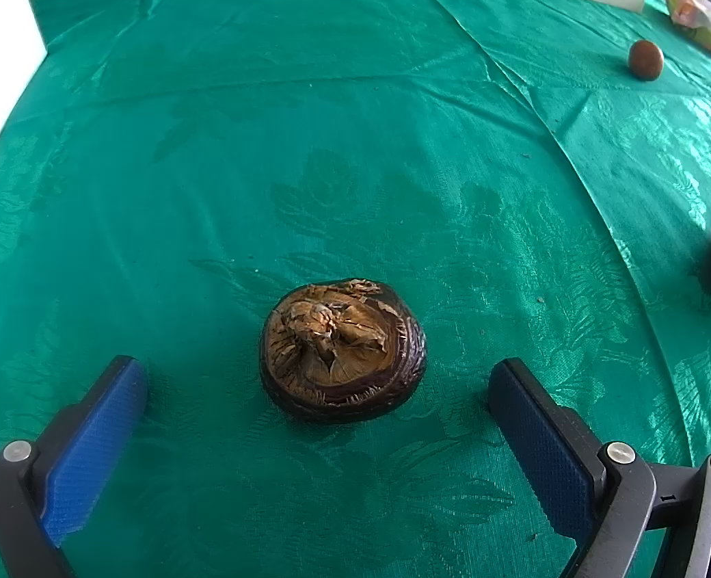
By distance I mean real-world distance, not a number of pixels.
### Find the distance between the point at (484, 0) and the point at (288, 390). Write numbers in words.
Thirty-four centimetres.

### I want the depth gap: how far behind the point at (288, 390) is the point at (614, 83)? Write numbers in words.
Thirteen centimetres.

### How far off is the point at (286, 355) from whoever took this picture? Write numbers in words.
Ten centimetres.

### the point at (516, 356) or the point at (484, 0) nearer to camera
The point at (516, 356).

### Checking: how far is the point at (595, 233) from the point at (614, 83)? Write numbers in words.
Sixteen centimetres.

